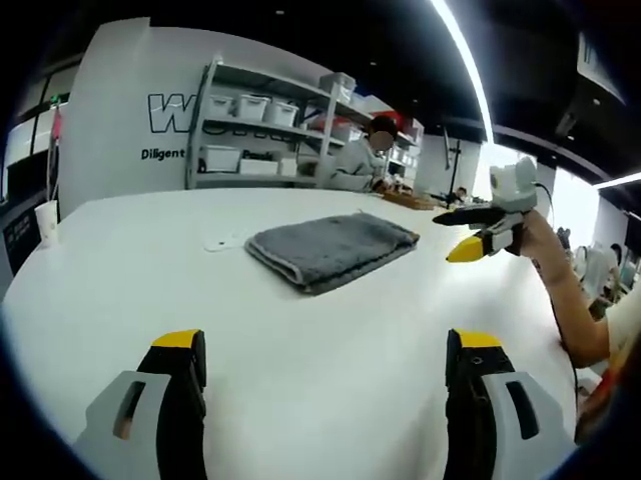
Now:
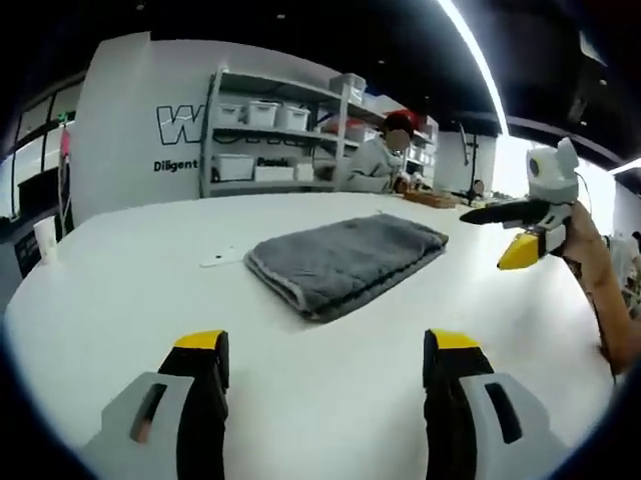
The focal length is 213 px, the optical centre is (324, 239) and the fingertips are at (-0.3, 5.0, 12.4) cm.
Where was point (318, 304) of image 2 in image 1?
[312, 279]
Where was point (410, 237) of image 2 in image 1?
[385, 234]
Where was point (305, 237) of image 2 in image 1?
[298, 229]
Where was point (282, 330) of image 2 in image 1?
[280, 299]
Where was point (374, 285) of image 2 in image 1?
[352, 269]
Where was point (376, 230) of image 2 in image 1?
[356, 227]
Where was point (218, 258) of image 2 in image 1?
[221, 244]
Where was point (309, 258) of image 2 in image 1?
[302, 245]
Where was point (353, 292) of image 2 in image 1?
[337, 273]
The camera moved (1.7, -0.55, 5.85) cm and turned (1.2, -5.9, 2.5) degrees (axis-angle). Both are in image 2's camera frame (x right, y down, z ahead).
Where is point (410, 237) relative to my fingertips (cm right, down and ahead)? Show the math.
Same point in image 1: (385, 234)
Lens distortion: small
With the camera's turn undone = (385, 234) rotated by (-1.2, 5.9, -2.5) degrees = (409, 235)
Parallax in y = 235 - 237 = -2 px, too small to triangulate
Estimated depth ~ 32.7 cm
Right of the camera ~ 14.0 cm
Down from the camera ~ -0.4 cm
Offset = (right, down, depth) - fingertips = (14.0, -0.4, 32.7) - (-0.3, 5.0, 12.4) = (14.3, -5.4, 20.3) cm
Would the fingertips close on that exact spot? no
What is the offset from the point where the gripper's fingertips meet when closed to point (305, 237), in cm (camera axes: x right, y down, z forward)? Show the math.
Same point in image 1: (298, 229)
Lens distortion: too large to triangulate
Estimated depth ~ 30.5 cm
Right of the camera = (x - centre x) * depth / focal length = (305 - 324) * 30.5 / 213 = -2.7 cm
Down from the camera = (y - centre y) * depth / focal length = (237 - 239) * 30.5 / 213 = -0.3 cm
Offset = (right, down, depth) - fingertips = (-2.7, -0.3, 30.5) - (-0.3, 5.0, 12.4) = (-2.4, -5.3, 18.1) cm
Would the fingertips close on that exact spot? no
